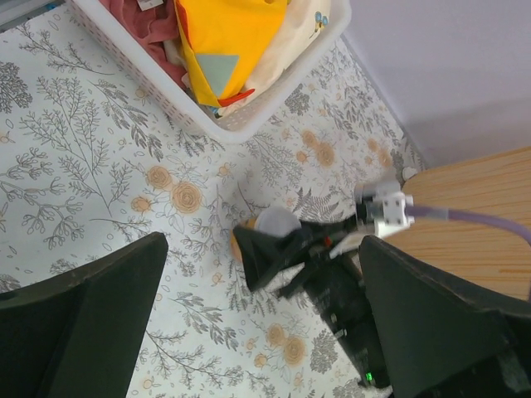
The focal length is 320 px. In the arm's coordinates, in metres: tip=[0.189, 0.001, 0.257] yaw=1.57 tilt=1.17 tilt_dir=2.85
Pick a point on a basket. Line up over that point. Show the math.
Basket: pixel (236, 128)
Going straight down, the gripper lands at: (130, 257)
Error right in the image ≈ 0.076 m
Error up in the image ≈ 0.137 m
Image right, in the arm's axes = (cos(yaw), sin(yaw)) = (cos(1.57), sin(1.57)) = (0.001, 1.000)
Image up, in the arm's axes = (-sin(yaw), cos(yaw)) = (-1.000, 0.001)
Move = error right × image right + error up × image up = 0.076 × (0.001, 1.000) + 0.137 × (-1.000, 0.001) = (-0.137, 0.076) m
Goal = tip + move = (0.189, 0.001) + (-0.137, 0.076) = (0.052, 0.077) m
Distance to move = √((-0.137)² + 0.076²) = 0.157 m
Lined up before the move (within 0.02 m)? 0.157 ≥ 0.02, so no
